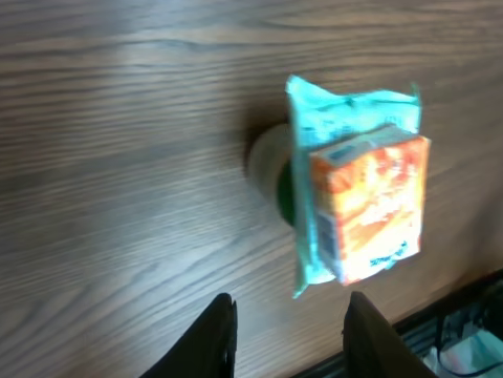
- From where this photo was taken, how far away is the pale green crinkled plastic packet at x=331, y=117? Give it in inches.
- 6.6 in
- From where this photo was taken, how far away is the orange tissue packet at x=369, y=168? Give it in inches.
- 6.1 in
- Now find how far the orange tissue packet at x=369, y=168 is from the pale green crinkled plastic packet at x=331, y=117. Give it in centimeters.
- 3.2 cm
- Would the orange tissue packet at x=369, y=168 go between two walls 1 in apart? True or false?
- false
